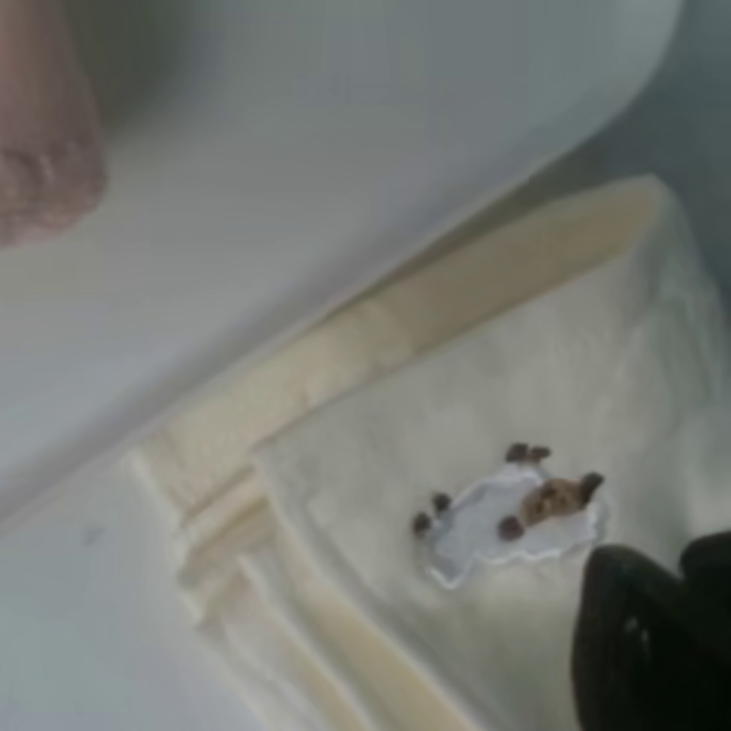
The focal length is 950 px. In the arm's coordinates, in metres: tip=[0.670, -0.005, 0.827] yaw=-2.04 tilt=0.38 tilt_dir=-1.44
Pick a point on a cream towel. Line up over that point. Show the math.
Cream towel: at (196, 469)
Going straight down, the gripper lands at: (129, 437)
Offset right in the picture ≈ 0.015 m
Offset up in the picture ≈ -0.009 m
Picture right, in the arm's axes = (cos(yaw), sin(yaw)) = (cos(-2.04), sin(-2.04)) = (-0.452, -0.892)
Picture up, in the arm's axes = (-sin(yaw), cos(yaw)) = (0.892, -0.452)
Move = offset right · picture right + offset up · picture up = 0.015 · (-0.452, -0.892) + (-0.009) · (0.892, -0.452) = (-0.015, -0.009) m
New position = tip + move = (0.670, -0.005) + (-0.015, -0.009) = (0.655, -0.014) m
Length of the move = √((-0.015)² + (-0.009)²) = 0.017 m
Lined up already (within 0.02 m)? 0.017 < 0.02, so yes
